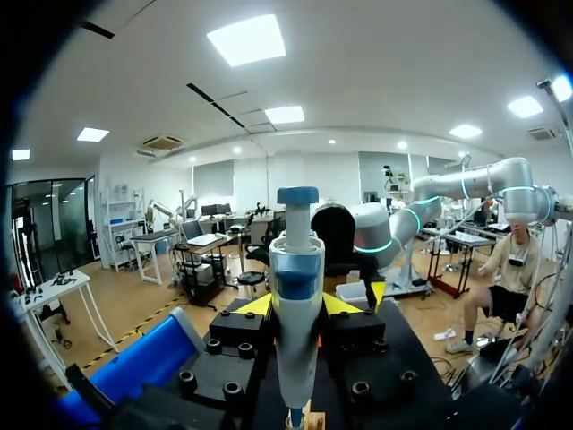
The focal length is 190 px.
Depth reading at the point at (322, 117)? Answer in a sentence. I'd estimate 3.01 meters.
Is it the case that the point at (211, 288) is closer to the camera than the point at (200, 187)? yes
Please report the distance between the lens and the point at (226, 103). Answer in a sentence. I'd estimate 2.17 meters.
When you look at this picture and think about how far things are from the camera, which would you say is nearer, the point at (312, 100) or the point at (153, 301)? Answer in a sentence. The closer one is the point at (153, 301).
need distance the point at (211, 288) to the point at (153, 301)
Tell me briefly. Around 0.90 meters, point to point.
Given 8 meters, is the point at (207, 159) nearer the camera than that? yes
How far is it from the point at (322, 117) over to the point at (200, 187)? Tell me briefly. ~4.43 meters
